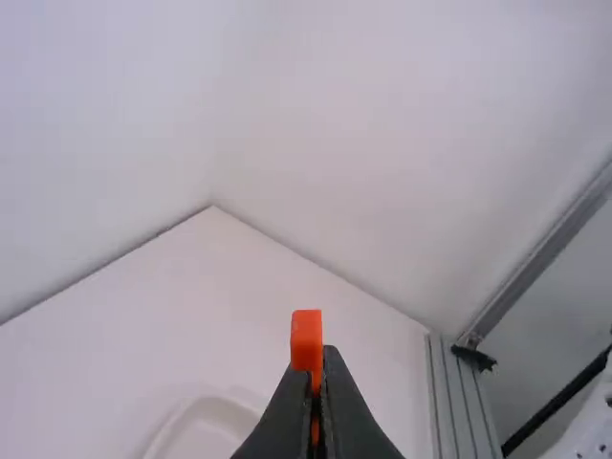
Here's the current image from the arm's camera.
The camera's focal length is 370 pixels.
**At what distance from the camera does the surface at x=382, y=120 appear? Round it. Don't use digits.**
Thirty-five inches

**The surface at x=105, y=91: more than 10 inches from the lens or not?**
Yes

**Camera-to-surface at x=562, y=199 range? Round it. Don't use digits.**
Thirty-four inches

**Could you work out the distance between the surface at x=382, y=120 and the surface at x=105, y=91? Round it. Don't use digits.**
Twenty-four inches

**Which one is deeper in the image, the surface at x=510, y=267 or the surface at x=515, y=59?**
The surface at x=510, y=267

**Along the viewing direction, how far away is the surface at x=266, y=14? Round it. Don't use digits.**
Thirty-two inches

